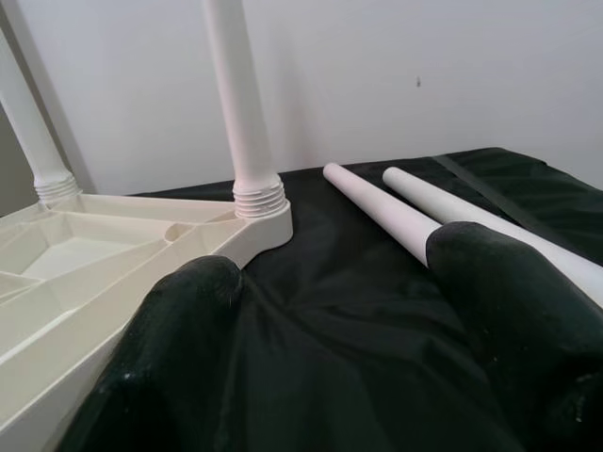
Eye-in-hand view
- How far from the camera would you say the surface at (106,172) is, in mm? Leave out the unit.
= 574
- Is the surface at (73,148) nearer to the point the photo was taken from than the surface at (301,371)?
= no
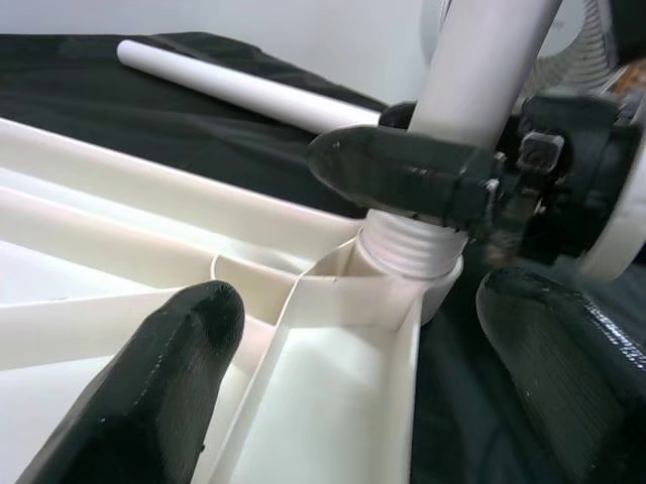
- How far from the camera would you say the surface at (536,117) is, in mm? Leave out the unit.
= 132
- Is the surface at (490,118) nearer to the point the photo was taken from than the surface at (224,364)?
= no
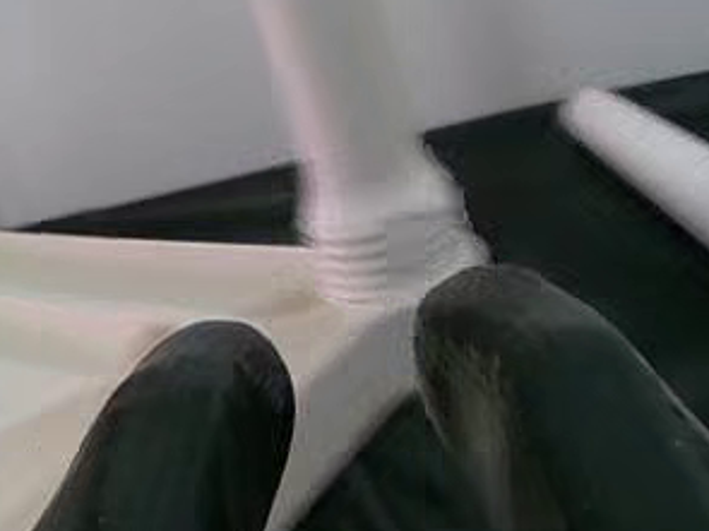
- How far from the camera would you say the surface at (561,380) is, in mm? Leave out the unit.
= 72
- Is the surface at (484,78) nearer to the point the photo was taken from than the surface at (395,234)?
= no
